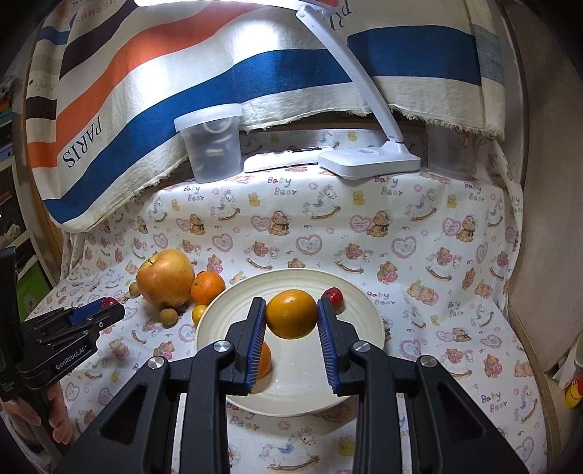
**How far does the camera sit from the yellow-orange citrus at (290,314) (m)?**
Maybe 0.106 m.

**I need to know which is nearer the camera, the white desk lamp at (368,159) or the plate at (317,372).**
Closer: the plate

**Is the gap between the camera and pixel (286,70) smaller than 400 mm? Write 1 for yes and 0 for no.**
1

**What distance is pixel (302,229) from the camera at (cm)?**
About 29.8 cm from the camera.

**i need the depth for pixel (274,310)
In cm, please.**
Estimated at 10.9 cm.

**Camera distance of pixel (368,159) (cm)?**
The depth is 24.0 cm.

